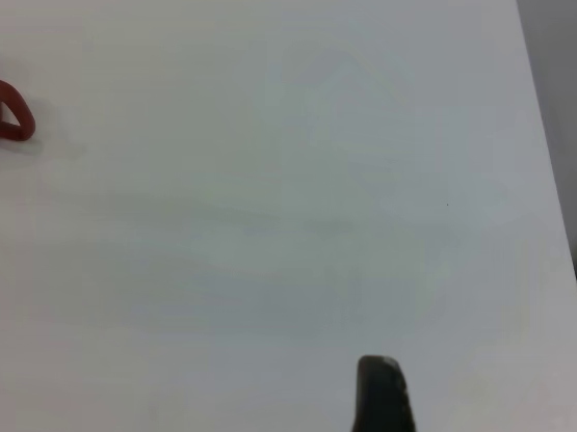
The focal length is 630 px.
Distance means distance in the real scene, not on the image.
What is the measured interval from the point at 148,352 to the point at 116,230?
0.11 meters

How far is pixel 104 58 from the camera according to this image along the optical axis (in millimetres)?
610

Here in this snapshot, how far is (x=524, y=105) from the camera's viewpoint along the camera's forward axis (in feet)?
2.11

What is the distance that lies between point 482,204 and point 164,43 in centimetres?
34.2

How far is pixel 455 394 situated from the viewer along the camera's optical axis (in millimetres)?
479

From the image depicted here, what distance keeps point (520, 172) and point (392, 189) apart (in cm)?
12.6

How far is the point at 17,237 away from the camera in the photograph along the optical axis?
50.2 centimetres

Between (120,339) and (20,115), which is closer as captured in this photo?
(120,339)

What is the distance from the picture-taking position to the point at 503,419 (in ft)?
1.55

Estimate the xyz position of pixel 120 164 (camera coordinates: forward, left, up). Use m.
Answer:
(0.549, 0.146, 0.045)

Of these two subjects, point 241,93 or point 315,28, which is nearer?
point 241,93

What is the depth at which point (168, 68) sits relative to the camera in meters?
0.61

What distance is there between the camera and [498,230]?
561 mm

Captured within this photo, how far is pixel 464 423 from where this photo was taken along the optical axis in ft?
1.54

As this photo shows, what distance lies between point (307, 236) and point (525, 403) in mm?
211

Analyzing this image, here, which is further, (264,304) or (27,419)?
(264,304)

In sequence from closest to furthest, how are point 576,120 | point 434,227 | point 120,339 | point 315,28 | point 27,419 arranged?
point 27,419
point 120,339
point 434,227
point 315,28
point 576,120

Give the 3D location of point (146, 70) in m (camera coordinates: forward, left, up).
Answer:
(0.609, 0.136, 0.140)

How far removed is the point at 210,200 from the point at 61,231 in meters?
0.12

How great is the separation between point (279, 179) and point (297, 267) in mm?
88

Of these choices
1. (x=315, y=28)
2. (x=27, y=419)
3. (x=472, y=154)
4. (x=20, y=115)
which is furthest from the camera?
(x=315, y=28)

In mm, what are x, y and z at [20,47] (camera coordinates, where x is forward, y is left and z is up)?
(604, 255, 160)

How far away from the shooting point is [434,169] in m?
0.59
